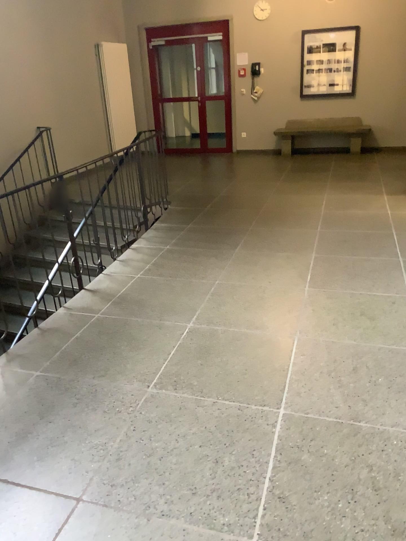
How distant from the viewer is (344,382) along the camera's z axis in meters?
2.29

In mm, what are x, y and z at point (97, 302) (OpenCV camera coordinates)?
(-772, 277, 3299)

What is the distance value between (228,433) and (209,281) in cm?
164

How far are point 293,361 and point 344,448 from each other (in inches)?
25.7

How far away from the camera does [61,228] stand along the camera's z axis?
124 inches

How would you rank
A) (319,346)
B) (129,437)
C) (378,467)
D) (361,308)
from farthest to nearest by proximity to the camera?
(361,308) → (319,346) → (129,437) → (378,467)

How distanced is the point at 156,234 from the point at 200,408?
2721mm

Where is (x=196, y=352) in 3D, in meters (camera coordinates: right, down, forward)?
(-0.03, 0.52, 2.64)

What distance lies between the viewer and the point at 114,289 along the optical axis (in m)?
3.49

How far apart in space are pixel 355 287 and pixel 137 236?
7.58 feet

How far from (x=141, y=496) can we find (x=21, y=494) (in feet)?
1.61

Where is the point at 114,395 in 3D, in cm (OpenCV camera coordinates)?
(-45, 68, 232)

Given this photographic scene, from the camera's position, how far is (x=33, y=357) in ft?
8.77

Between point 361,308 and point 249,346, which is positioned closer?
point 249,346

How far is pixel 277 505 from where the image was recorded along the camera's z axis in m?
1.67

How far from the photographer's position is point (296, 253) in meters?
3.94

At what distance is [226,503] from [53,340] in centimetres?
161

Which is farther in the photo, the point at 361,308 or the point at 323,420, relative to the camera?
the point at 361,308

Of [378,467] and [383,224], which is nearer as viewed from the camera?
[378,467]

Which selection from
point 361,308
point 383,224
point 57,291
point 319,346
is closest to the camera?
point 319,346

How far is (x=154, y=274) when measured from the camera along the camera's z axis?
3.71 metres

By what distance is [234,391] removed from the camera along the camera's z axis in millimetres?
2293

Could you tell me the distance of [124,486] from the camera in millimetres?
1786
